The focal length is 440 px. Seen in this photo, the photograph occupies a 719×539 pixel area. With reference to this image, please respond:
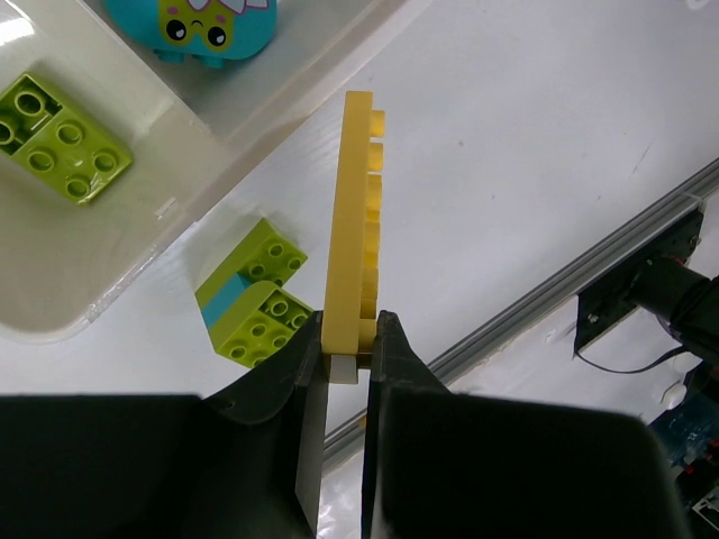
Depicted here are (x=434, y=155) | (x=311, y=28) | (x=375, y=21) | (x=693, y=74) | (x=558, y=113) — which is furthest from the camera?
(x=693, y=74)

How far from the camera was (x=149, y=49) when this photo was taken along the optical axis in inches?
6.65

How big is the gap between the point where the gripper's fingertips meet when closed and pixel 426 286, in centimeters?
22.3

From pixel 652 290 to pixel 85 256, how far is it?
54.0 cm

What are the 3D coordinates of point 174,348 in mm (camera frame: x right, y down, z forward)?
(-118, 48, 280)

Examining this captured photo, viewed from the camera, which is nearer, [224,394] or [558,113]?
[224,394]

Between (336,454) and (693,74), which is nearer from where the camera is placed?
(336,454)

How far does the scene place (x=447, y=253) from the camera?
0.355m

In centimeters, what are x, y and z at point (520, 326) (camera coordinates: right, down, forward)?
(16.8, 5.5, 45.8)

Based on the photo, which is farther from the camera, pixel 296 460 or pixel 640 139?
pixel 640 139

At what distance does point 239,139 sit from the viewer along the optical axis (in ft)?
0.494

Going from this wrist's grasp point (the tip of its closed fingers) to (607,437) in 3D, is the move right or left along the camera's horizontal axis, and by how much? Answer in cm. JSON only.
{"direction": "right", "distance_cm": 2.4}

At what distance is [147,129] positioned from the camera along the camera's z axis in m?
0.205

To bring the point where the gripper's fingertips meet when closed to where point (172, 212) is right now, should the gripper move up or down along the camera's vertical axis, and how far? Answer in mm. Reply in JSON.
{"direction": "up", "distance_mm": 37}

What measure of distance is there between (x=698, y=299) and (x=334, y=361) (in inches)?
19.40

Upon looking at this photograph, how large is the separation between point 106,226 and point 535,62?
28.3cm

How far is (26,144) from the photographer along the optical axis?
0.570ft

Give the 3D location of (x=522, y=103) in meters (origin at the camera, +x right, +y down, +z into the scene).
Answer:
(0.117, -0.121, 0.313)

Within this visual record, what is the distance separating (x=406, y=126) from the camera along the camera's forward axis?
0.277m

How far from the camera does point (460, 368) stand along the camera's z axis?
0.446 meters

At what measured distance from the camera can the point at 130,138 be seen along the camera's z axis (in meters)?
0.204

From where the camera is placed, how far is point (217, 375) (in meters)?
0.307

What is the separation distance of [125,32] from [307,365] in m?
0.145

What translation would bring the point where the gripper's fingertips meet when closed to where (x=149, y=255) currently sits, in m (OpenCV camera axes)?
(-0.064, -0.023, -0.002)

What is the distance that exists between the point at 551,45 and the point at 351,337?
0.286 m

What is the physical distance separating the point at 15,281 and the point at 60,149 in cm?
6.1

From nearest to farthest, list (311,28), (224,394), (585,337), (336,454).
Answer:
(336,454) → (224,394) → (311,28) → (585,337)
